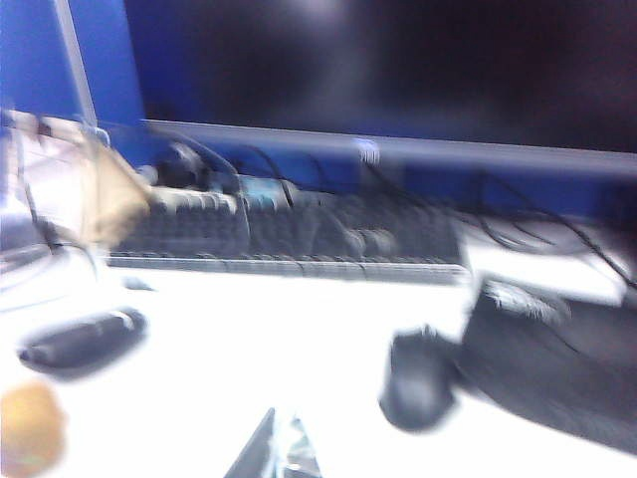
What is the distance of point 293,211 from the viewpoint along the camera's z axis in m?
0.593

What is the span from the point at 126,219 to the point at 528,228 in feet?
1.828

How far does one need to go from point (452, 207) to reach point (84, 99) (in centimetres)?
63.7

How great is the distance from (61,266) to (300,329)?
33.2 cm

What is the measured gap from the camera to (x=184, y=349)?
1.421ft

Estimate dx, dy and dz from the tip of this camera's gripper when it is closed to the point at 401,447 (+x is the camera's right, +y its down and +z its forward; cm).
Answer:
(6.6, 11.7, 23.8)

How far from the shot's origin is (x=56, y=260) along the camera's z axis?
584 mm

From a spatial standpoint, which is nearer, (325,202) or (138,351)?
(138,351)

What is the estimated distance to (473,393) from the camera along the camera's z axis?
0.379 metres

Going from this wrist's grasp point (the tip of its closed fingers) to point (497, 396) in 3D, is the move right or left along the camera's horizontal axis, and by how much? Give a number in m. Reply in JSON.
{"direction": "right", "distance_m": 0.149}

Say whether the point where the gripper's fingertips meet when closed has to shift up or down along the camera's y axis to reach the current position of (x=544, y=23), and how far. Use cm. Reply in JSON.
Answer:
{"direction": "up", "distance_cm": 23.7}

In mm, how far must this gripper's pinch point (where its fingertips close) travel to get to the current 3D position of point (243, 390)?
310

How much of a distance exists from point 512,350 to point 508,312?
6.2cm

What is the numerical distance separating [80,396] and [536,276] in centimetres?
48.7

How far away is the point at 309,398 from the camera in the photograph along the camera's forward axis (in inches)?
14.82

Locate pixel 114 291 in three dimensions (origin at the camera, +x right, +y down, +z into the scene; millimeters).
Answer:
(-239, 61, 520)

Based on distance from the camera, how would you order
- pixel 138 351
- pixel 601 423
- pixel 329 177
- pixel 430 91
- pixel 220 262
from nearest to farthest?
1. pixel 601 423
2. pixel 138 351
3. pixel 430 91
4. pixel 220 262
5. pixel 329 177

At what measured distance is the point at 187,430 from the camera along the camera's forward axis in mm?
351

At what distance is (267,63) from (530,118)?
29.2 centimetres

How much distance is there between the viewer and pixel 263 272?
533 millimetres

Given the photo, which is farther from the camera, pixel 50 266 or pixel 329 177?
pixel 329 177

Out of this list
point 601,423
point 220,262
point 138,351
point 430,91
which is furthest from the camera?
point 220,262

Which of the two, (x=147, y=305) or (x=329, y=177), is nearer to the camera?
(x=147, y=305)

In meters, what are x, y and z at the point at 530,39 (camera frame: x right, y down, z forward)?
(0.196, -0.188, 0.432)

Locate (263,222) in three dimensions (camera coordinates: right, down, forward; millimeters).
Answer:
(-78, -19, 577)

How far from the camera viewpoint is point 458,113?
1.586 ft

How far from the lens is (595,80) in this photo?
0.433 m
